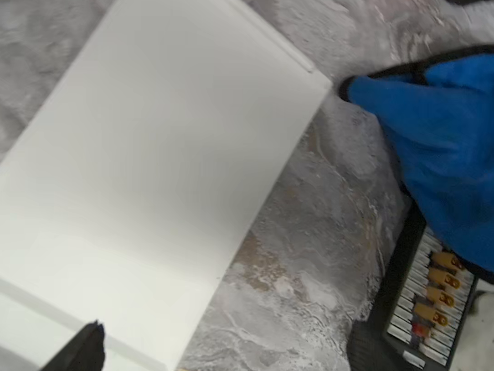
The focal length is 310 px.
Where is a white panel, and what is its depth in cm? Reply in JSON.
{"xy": [137, 159], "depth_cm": 20.2}
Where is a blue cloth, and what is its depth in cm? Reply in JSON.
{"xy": [469, 159], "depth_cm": 22.7}
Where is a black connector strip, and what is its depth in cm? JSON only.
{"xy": [426, 311], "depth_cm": 24.3}
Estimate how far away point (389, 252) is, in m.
0.262
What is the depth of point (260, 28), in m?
0.234
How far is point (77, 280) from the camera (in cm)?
19.0
